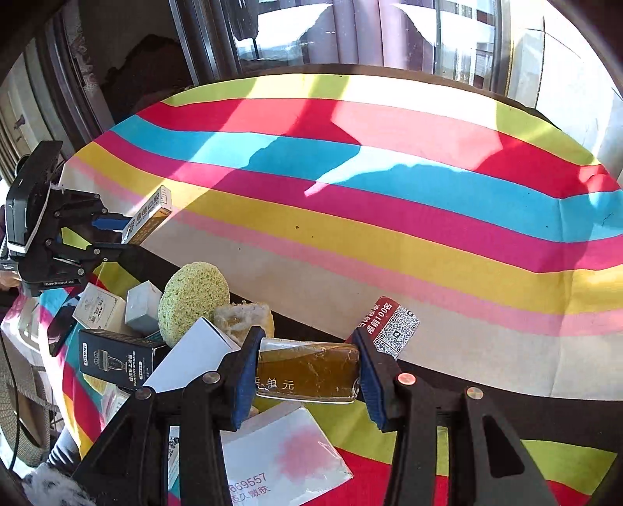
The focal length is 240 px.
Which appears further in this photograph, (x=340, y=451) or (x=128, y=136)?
(x=128, y=136)

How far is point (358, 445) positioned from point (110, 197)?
0.513m

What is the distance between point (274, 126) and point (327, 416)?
1.189ft

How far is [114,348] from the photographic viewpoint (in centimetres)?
13.3

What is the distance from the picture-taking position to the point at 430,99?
0.213 metres

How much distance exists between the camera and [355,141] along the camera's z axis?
27.2 cm

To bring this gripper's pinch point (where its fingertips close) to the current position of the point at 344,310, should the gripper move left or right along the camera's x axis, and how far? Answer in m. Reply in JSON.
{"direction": "right", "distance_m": 0.032}

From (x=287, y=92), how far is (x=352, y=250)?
0.262m

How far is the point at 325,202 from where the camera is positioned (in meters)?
0.273

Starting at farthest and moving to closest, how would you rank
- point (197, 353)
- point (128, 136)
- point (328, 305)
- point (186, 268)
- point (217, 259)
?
point (128, 136)
point (217, 259)
point (328, 305)
point (186, 268)
point (197, 353)

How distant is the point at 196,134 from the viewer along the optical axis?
357mm

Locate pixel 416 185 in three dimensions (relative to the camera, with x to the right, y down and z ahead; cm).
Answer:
(12.5, -9.3, 24.3)

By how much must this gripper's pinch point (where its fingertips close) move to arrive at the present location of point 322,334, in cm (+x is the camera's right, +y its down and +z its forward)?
(1.2, 2.0, 6.8)

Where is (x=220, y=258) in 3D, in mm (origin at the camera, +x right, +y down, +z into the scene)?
(-98, -10, 260)

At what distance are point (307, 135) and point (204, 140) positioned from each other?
194 mm

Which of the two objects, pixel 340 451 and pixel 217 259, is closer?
pixel 340 451

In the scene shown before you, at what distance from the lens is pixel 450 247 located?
21.4 cm

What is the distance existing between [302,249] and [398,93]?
23.6cm

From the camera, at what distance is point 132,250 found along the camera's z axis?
288 mm

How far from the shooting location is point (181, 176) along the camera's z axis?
1.146 ft

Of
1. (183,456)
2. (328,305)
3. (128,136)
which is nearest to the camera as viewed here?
(183,456)

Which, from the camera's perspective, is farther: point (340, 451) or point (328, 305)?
point (328, 305)

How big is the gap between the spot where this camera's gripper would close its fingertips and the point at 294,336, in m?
0.074

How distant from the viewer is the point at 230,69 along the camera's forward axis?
0.351m

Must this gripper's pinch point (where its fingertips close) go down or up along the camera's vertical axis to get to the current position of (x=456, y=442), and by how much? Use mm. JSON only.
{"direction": "down", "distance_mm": 22}

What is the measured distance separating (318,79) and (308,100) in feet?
0.119

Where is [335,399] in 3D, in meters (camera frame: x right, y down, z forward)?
(0.013, 0.059, 0.096)
